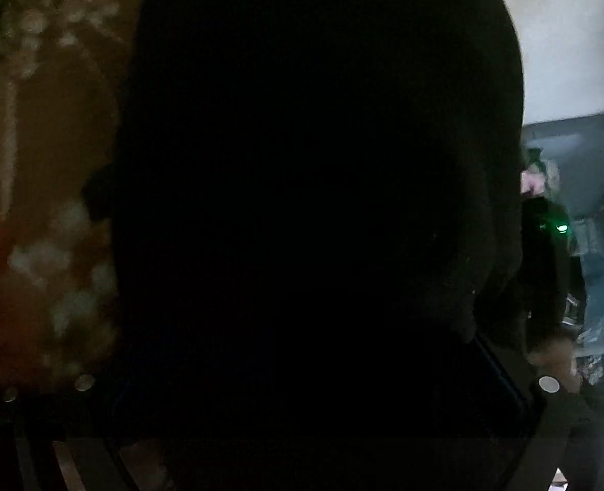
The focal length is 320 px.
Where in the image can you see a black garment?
(311, 138)

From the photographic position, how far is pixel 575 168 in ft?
3.38

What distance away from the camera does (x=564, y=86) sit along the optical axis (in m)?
0.68

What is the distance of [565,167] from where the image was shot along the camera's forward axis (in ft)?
3.47

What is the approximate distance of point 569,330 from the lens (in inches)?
6.93

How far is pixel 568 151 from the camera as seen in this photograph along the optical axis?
96.2 centimetres

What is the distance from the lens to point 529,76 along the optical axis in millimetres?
692

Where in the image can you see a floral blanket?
[3,149]

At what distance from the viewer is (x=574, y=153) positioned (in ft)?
3.15

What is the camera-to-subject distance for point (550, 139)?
0.94 metres

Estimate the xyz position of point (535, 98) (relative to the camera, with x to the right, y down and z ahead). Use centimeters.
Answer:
(81.8, -51.0, 78.8)
